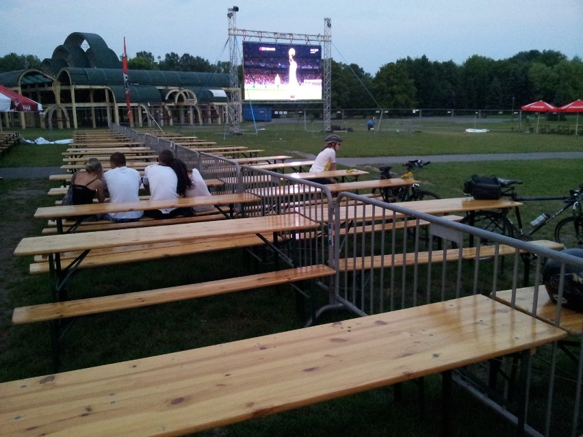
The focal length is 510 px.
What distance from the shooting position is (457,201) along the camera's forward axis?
6.45 meters

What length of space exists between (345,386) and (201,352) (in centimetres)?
78

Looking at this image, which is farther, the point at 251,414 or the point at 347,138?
the point at 347,138

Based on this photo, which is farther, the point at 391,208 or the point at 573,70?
the point at 573,70

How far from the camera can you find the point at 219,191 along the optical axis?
8.58 m

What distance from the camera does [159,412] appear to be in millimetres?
2045

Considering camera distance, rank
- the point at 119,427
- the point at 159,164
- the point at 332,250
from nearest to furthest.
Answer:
1. the point at 119,427
2. the point at 332,250
3. the point at 159,164

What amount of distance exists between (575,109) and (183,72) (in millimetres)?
41800

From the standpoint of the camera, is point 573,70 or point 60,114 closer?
point 60,114

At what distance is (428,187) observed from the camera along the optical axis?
12148mm

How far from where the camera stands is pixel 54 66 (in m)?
59.2

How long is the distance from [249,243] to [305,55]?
1325 inches

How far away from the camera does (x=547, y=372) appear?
3934 mm

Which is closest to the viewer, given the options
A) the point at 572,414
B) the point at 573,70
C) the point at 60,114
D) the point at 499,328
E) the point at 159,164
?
the point at 499,328

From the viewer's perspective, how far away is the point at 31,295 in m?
5.64

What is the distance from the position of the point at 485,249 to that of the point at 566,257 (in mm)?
3134

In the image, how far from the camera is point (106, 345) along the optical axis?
4430 mm

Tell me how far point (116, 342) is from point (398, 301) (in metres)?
2.88

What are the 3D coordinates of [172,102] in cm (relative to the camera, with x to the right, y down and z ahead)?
(-1262, -1222, 5419)

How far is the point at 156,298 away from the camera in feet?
13.9

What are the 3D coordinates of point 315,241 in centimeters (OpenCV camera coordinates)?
(25, 24, 550)

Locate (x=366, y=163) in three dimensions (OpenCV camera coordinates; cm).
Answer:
(256, -189, 1753)

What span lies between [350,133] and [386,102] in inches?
1680
